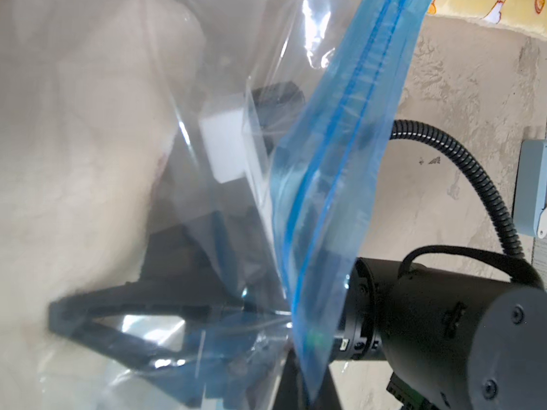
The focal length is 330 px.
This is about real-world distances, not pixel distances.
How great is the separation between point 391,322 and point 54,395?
0.616 feet

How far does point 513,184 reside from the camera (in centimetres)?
47.6

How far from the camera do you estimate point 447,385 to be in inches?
5.14

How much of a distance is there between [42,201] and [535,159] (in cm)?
61.8

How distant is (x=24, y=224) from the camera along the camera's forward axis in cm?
17.8

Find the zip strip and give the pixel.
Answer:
(342, 119)

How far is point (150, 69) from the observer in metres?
0.188

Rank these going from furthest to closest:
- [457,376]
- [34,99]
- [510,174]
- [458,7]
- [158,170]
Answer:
[510,174], [458,7], [158,170], [34,99], [457,376]

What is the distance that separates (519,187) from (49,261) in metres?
0.609

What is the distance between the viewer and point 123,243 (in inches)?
7.94

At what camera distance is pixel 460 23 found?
0.328 metres

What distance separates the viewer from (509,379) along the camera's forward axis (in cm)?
12.2

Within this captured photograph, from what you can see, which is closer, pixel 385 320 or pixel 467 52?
pixel 385 320

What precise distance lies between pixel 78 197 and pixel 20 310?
0.193ft

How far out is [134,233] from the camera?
204mm

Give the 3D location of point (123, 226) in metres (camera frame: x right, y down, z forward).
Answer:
(-0.084, 0.011, 0.200)

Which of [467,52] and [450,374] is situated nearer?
[450,374]

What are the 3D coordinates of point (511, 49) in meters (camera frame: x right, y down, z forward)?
(0.326, -0.199, 0.397)
